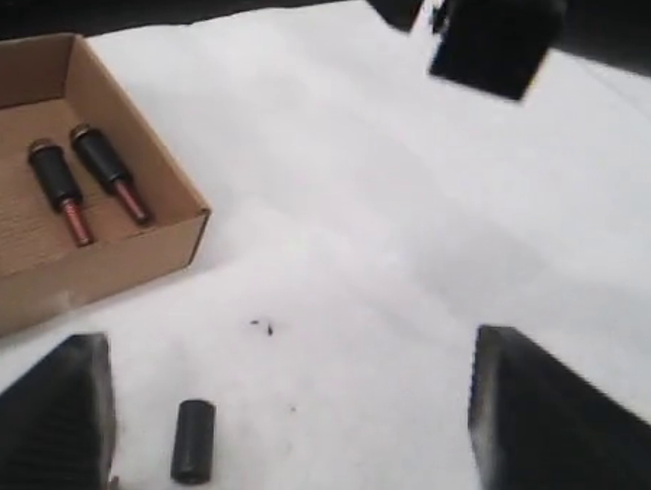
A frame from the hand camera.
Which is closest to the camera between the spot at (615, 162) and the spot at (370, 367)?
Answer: The spot at (370, 367)
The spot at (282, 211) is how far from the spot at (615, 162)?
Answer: 33.1 centimetres
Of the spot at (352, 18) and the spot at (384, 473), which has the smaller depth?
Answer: The spot at (384, 473)
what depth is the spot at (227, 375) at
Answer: 36.6 centimetres
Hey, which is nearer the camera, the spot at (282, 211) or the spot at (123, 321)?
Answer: The spot at (123, 321)
